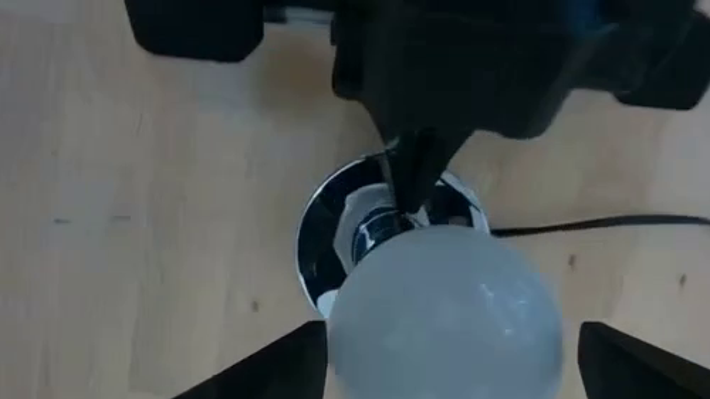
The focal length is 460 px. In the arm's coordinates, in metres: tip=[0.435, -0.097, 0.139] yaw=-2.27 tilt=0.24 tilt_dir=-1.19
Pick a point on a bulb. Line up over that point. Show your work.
Bulb: pixel (446, 318)
Going straight down, the gripper lands at: (450, 336)
Offset right in the image ≈ -0.003 m
Offset up in the image ≈ 0.007 m
Image right, in the arm's axes = (cos(yaw), sin(yaw)) = (cos(-2.27), sin(-2.27)) = (-0.644, -0.765)
Image up, in the arm's axes = (-sin(yaw), cos(yaw)) = (0.765, -0.644)
Move = offset right · image right + offset up · image up = -0.003 · (-0.644, -0.765) + 0.007 · (0.765, -0.644) = (0.007, -0.002) m
Target = tip + move = (0.435, -0.097) + (0.007, -0.002) = (0.442, -0.099) m
Length of the move = √(0.007² + (-0.002)²) = 0.007 m
Lined up before the move (within 0.02 m)? 0.007 < 0.02, so yes
